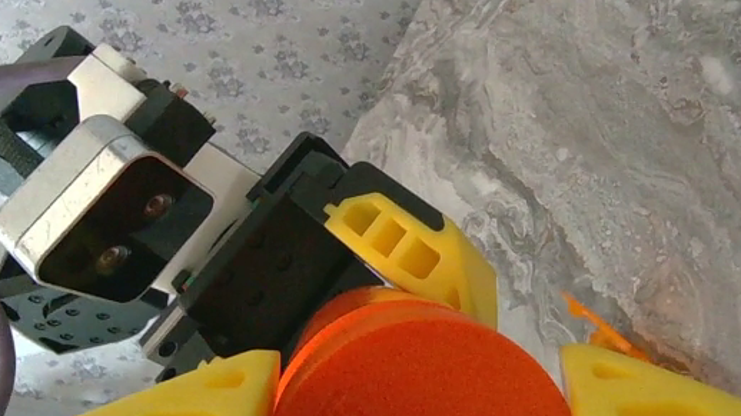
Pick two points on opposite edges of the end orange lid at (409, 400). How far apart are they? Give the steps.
Actual size ~ 4.1 cm
Opposite edges: (278, 400), (562, 400)
Apparent size = 562 - 278 = 284 px
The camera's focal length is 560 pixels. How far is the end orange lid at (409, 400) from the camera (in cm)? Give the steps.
Depth = focal length * actual size / apparent size = 560 * 4.1 / 284 = 8.1 cm
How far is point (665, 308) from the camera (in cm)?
29.8
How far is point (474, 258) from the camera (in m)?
0.172
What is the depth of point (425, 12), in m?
0.679
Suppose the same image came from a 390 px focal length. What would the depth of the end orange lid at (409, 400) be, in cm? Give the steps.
Depth = focal length * actual size / apparent size = 390 * 4.1 / 284 = 5.6 cm
